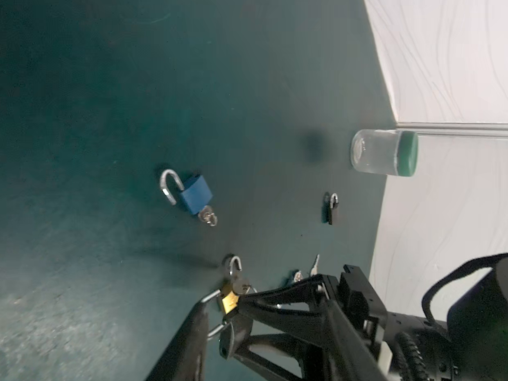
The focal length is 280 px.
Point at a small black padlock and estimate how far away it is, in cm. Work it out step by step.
Position in the image: (332, 209)
Opposite edges: (331, 224), (333, 193)
Size in pixels = √((333 - 331)² + (224 - 193)²) = 31 px
Real size ≈ 5.2 cm
Depth = focal length · real size / size in pixels = 280 · 5.2 / 31 = 47.0 cm
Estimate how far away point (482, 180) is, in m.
0.777
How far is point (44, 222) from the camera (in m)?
0.159
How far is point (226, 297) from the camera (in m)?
0.279
